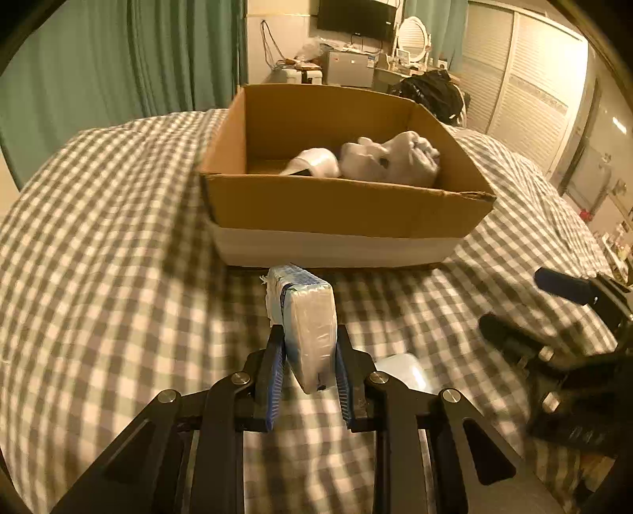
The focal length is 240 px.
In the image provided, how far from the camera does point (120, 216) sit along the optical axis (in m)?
0.180

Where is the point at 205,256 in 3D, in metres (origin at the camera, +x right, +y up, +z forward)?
(-0.083, 0.011, 0.189)

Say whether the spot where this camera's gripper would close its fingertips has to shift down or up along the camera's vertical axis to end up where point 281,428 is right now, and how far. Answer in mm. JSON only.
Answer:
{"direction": "down", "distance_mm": 60}

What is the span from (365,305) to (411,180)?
0.394ft

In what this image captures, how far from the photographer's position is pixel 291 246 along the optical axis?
0.551 feet

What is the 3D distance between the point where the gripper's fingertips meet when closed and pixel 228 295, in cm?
8.7

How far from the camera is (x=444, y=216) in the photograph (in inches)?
5.98

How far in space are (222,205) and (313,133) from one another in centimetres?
20.1

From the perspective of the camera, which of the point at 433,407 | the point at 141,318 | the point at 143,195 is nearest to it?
the point at 433,407

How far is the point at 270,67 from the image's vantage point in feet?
4.823

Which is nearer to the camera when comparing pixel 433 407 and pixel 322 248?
pixel 433 407

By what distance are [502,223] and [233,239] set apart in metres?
0.274

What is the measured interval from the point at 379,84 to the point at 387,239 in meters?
2.148

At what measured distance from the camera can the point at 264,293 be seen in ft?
0.655

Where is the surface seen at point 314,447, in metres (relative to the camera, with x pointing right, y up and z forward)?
(0.005, -0.109, 0.121)

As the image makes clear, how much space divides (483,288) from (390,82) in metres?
2.114

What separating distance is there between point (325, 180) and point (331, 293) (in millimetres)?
60

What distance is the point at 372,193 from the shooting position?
5.14 inches

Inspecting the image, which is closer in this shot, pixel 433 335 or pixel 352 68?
pixel 433 335

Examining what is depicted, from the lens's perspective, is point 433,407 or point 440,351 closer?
point 433,407

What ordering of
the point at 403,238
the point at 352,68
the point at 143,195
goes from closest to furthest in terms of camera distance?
the point at 403,238 → the point at 143,195 → the point at 352,68

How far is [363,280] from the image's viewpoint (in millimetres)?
217

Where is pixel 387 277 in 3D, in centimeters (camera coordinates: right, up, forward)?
(7.5, -0.7, 22.1)

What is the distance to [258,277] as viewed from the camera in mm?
208

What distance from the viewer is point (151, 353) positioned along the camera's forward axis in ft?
0.370

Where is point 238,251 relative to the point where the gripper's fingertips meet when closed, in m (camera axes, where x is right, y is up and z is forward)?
(-0.049, 0.048, 0.040)

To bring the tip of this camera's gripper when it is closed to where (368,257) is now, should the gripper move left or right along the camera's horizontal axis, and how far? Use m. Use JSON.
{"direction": "right", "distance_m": 0.049}
